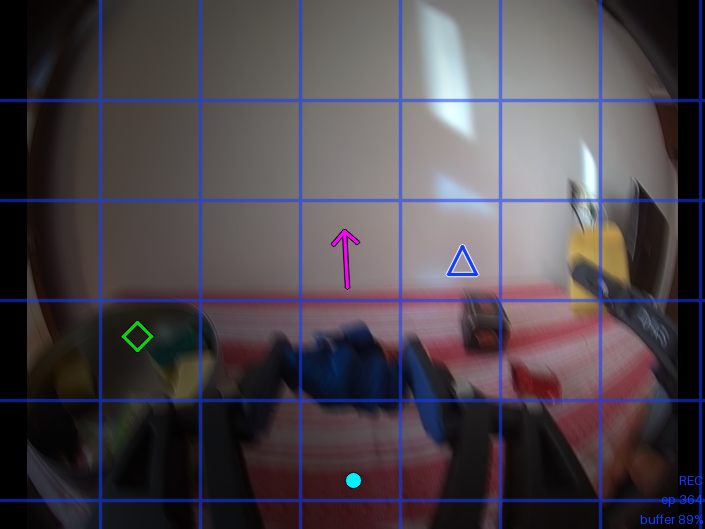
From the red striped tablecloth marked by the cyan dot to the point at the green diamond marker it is 31.5 cm.
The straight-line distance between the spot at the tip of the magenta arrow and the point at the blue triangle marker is 27.4 cm.
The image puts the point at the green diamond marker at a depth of 24.4 cm.
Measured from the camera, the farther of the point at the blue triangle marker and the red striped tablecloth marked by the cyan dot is the point at the blue triangle marker.
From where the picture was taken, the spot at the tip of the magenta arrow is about 47.2 cm away.
